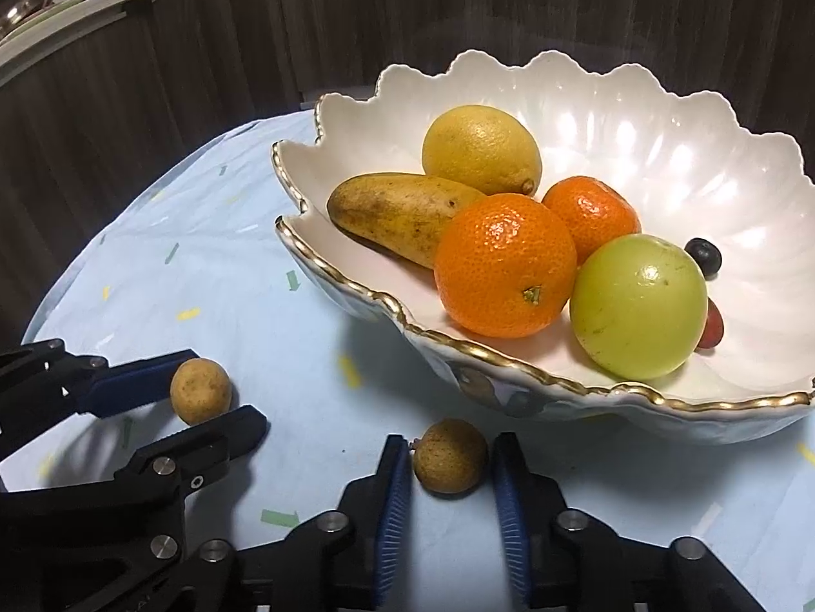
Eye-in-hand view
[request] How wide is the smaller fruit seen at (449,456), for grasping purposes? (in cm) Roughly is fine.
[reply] 2cm
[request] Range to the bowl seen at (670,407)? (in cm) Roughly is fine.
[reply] 7cm
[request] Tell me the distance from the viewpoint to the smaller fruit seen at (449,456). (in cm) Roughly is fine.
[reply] 11cm
